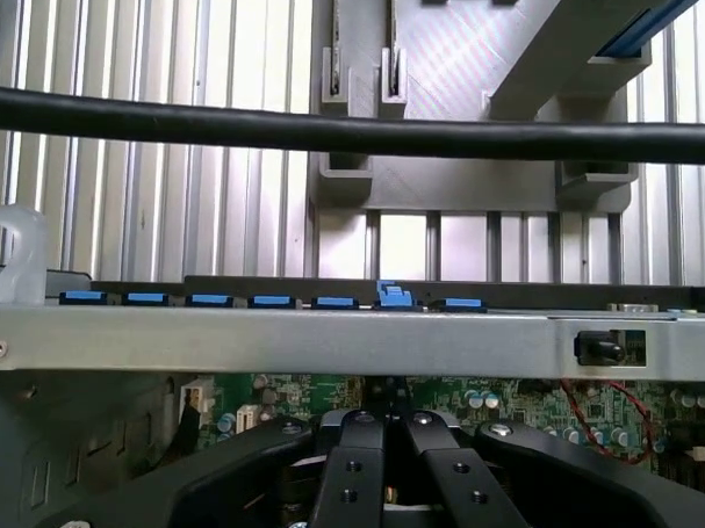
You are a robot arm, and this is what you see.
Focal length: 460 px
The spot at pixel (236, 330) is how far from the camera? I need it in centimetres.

12.2 centimetres.

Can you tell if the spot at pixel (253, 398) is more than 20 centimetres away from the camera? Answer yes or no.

Yes.

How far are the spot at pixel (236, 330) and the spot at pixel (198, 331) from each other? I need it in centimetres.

1.0 centimetres.

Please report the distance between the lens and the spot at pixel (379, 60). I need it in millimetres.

299 millimetres.

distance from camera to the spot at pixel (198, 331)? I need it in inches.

4.8 inches.

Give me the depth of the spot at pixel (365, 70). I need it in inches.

11.7 inches.

